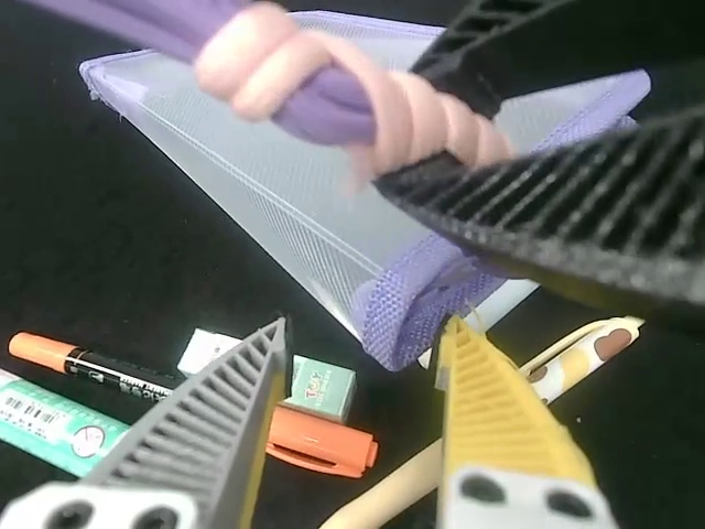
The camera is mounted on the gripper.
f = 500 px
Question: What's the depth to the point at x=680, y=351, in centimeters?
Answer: Roughly 17.8 cm.

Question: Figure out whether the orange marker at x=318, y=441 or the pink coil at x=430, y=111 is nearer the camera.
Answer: The pink coil.

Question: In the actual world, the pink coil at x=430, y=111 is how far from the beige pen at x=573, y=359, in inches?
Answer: Roughly 5.2 in.

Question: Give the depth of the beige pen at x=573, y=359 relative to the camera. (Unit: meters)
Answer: Roughly 0.175 m.

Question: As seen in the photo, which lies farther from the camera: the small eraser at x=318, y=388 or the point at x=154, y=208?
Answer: The point at x=154, y=208.

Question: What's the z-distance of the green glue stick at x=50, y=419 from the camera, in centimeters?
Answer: Roughly 16.1 cm.

